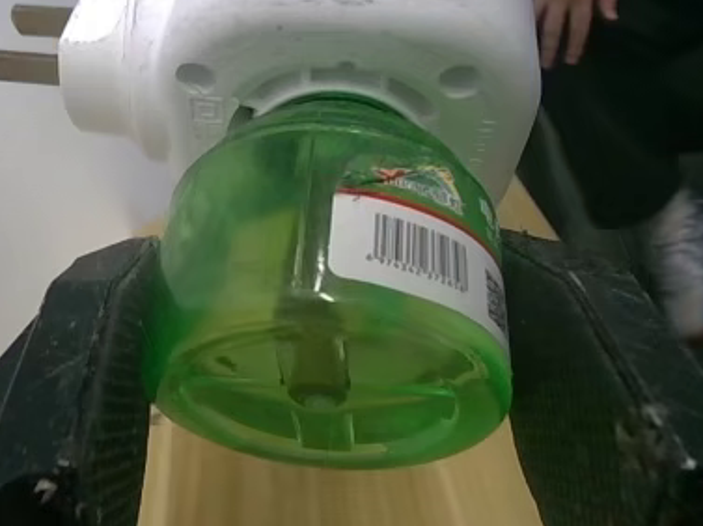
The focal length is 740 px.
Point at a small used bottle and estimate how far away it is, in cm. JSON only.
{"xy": [329, 321], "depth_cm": 7.0}
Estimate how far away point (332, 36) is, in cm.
8.9
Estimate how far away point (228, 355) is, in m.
0.08
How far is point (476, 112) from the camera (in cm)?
9.7
